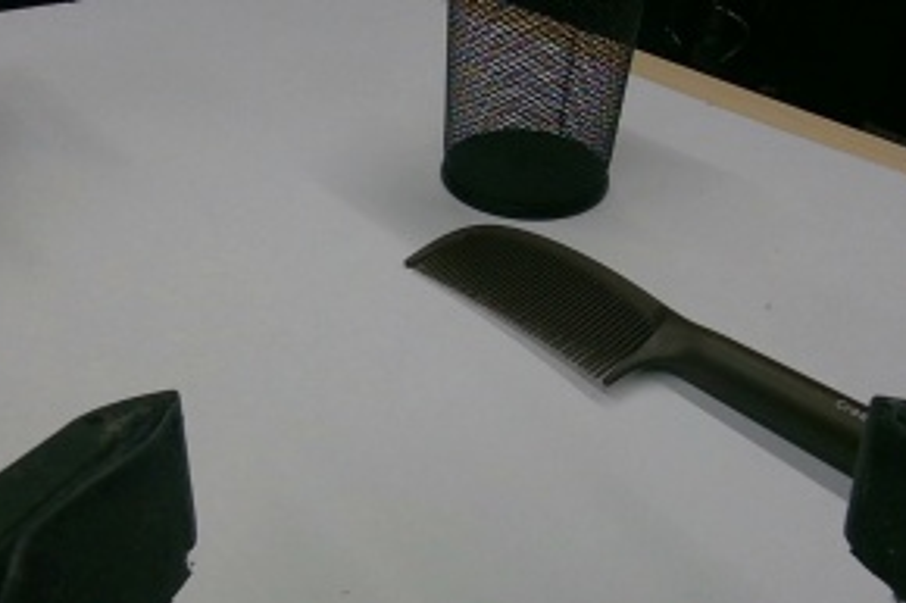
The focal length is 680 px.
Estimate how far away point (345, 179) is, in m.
0.334
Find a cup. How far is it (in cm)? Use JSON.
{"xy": [538, 51], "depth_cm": 26.3}
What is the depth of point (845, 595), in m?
0.182
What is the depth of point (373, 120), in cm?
38.5
